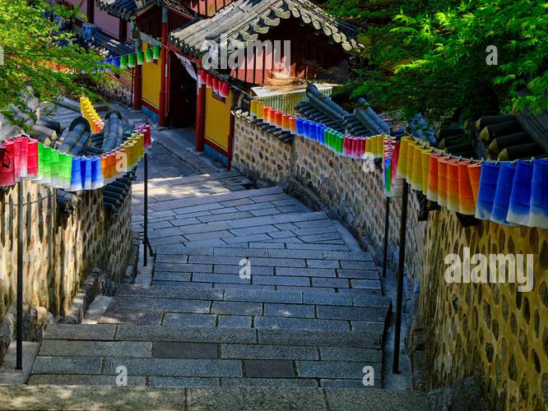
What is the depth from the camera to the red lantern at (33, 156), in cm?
751.6
